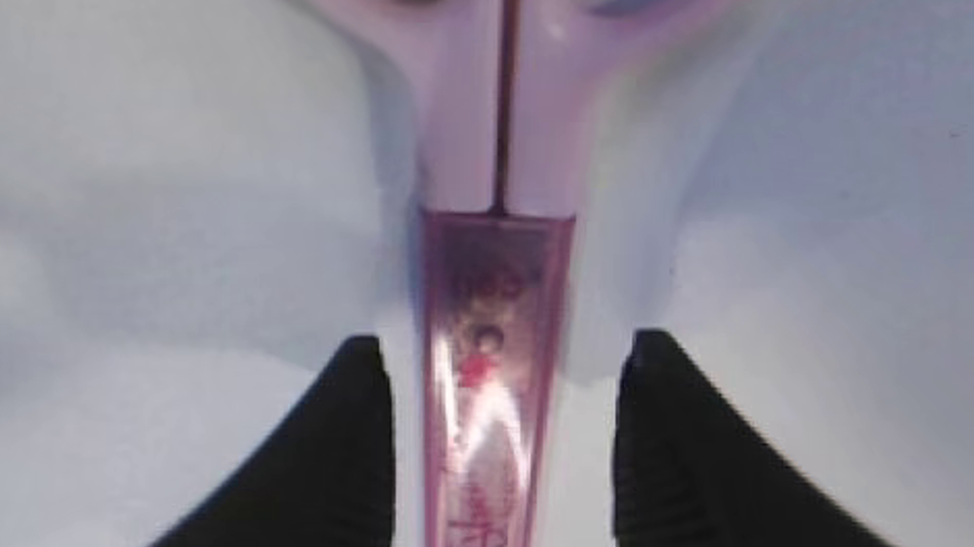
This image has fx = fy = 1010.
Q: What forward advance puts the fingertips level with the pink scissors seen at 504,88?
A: approximately 0.7 cm
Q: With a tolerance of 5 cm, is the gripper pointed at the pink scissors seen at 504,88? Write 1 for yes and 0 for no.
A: 1
